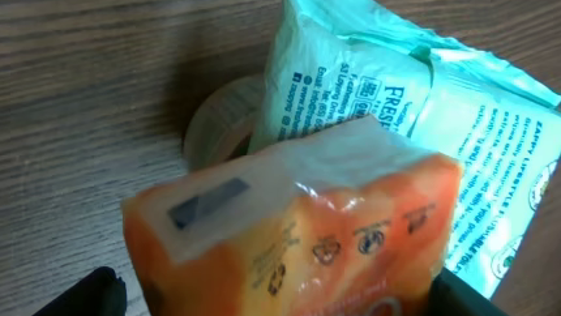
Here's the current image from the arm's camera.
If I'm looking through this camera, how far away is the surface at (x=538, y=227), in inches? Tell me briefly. 11.7 in, roughly.
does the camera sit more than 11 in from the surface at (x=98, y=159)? no
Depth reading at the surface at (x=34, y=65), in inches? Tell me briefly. Maybe 6.1 in.
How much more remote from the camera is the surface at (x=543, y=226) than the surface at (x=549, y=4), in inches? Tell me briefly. by 2.7 in
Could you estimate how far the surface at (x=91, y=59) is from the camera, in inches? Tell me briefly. Somewhere near 6.3 in.
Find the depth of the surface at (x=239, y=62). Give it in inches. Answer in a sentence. Its depth is about 7.2 in.
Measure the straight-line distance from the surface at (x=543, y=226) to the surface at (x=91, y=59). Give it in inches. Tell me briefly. Roughly 11.9 in in a straight line.
